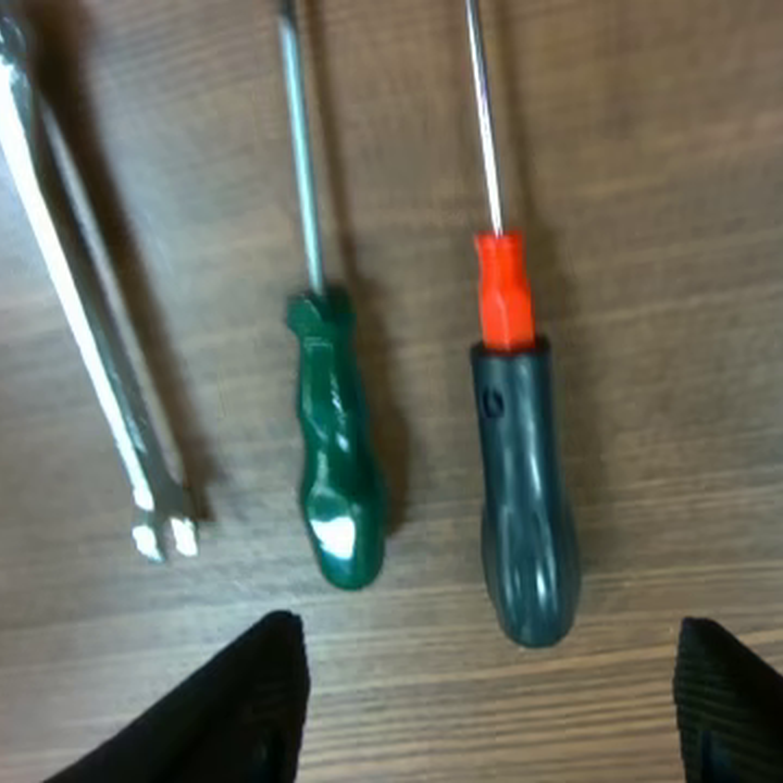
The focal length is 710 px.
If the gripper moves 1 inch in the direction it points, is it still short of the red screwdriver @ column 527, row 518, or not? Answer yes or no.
Yes
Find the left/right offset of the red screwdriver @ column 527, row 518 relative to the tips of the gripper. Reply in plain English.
To be in line with the red screwdriver @ column 527, row 518, the fingertips should slide 0.3 inches to the right.
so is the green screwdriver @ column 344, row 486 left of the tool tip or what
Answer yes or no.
Yes
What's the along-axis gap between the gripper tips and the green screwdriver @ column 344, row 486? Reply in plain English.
Only counting the approach direction, the green screwdriver @ column 344, row 486 is forward of the fingertip plane by 2.5 inches.
